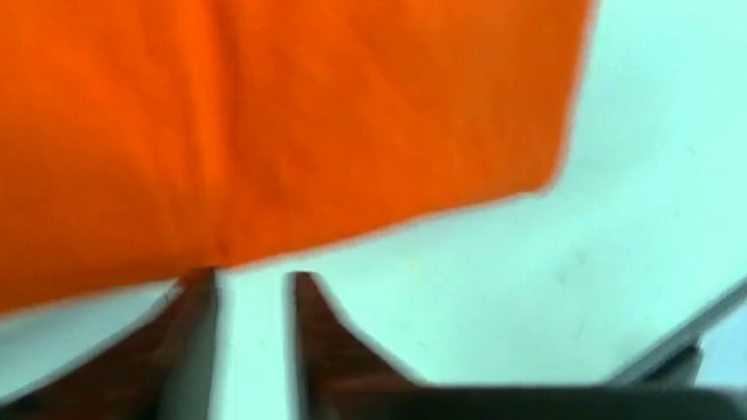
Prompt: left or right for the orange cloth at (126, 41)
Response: Hmm, left.

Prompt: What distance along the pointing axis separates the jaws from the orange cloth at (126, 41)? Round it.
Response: 3 centimeters forward.

